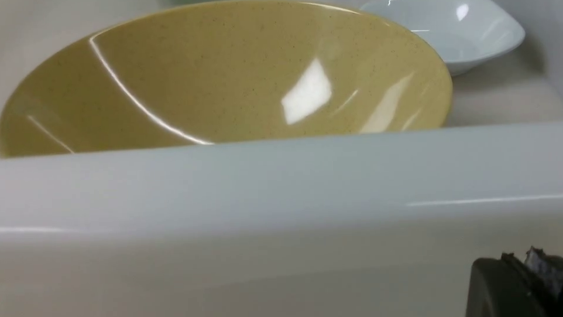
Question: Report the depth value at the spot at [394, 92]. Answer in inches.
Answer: 12

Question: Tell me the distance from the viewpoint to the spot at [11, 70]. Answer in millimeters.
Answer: 290

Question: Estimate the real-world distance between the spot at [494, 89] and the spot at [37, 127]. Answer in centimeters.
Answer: 33

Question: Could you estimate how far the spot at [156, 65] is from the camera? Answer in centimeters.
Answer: 33

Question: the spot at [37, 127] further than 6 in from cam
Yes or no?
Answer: Yes.

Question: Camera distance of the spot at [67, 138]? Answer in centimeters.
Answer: 28

